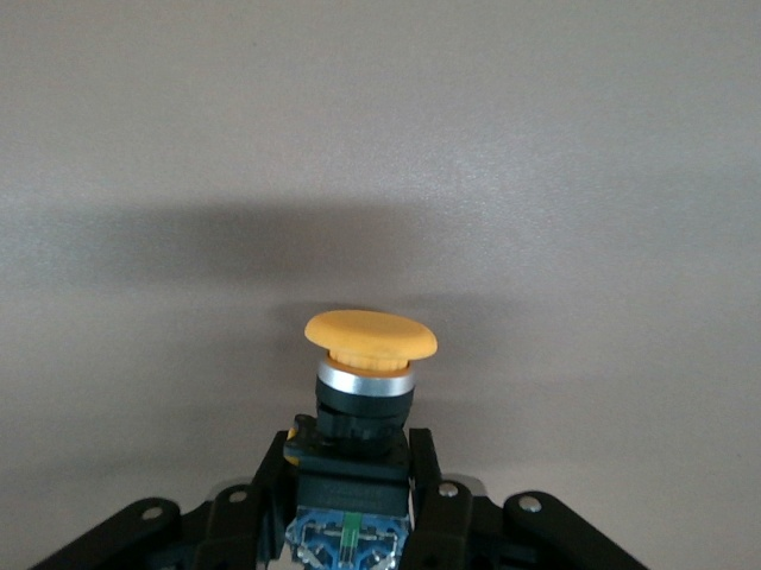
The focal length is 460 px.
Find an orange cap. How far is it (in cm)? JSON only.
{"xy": [370, 340], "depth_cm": 13.5}
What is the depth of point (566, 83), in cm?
15.4
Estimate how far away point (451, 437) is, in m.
0.171
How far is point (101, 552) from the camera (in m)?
0.095
